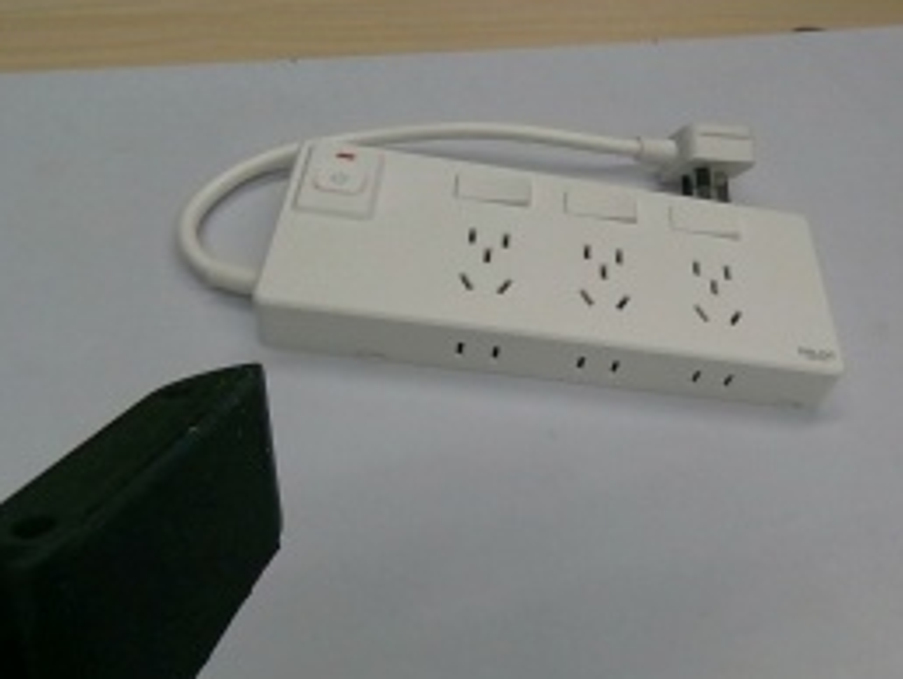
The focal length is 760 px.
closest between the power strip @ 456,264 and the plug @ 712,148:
The power strip
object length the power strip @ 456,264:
20.6 cm
